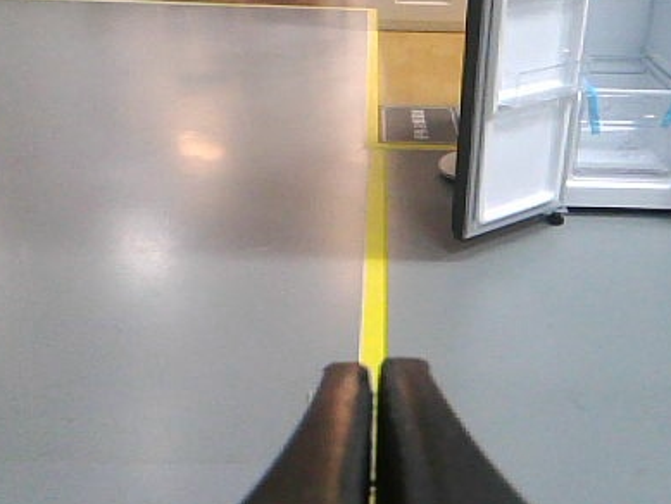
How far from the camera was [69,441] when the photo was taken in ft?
5.014

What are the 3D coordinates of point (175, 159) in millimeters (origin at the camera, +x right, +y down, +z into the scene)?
(-515, -298, 2751)

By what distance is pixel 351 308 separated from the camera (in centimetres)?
190.3

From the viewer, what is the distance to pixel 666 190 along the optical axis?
92.86 inches

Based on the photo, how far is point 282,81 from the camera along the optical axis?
11.793 ft

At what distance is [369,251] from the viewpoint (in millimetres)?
2153

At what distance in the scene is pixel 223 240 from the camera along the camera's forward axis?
2.226 m

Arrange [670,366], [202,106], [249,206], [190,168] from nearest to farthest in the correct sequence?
[670,366], [249,206], [190,168], [202,106]

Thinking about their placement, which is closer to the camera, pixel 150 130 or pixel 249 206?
pixel 249 206

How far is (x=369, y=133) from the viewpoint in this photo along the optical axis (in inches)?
117.35

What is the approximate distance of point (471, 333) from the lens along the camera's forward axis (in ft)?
5.920

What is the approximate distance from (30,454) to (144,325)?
42.8cm

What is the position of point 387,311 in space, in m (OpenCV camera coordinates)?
(0.114, 0.132, 1.884)

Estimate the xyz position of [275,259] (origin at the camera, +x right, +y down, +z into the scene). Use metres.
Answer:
(-0.149, 0.019, 2.109)

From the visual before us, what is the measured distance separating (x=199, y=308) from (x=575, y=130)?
1.071 meters

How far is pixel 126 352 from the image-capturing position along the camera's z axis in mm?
1770

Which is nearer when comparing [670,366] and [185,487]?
[185,487]

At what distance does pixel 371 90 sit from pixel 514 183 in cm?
144.1

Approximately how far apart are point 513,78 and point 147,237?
1.018m

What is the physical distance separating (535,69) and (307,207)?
75.3 centimetres

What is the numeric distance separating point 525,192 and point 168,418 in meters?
1.131

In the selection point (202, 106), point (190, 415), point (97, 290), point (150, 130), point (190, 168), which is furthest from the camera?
point (202, 106)
